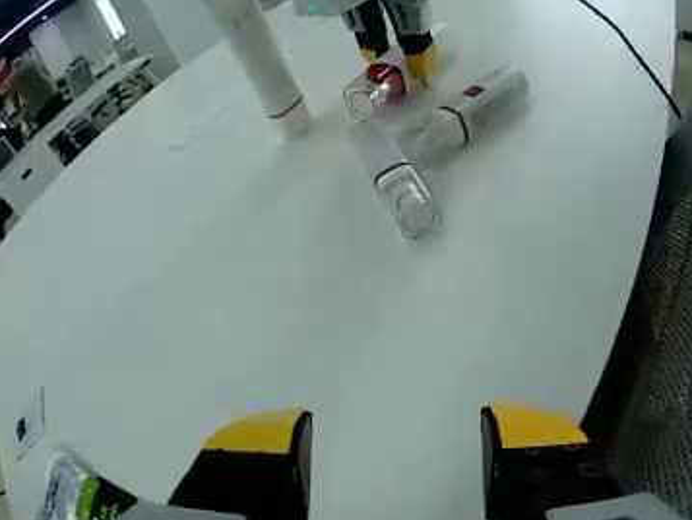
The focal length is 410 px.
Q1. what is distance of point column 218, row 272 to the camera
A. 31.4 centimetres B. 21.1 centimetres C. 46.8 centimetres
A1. A.

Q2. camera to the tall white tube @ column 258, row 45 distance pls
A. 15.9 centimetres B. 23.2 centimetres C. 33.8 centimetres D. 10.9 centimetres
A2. C.

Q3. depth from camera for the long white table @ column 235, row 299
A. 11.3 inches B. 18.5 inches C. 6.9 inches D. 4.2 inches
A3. A.

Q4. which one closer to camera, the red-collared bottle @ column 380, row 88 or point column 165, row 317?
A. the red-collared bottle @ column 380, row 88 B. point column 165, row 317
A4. B.

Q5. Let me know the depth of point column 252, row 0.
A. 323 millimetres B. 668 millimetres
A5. A.

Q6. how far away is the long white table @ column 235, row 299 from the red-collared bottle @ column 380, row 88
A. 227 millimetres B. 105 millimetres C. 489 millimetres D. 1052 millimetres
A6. A.

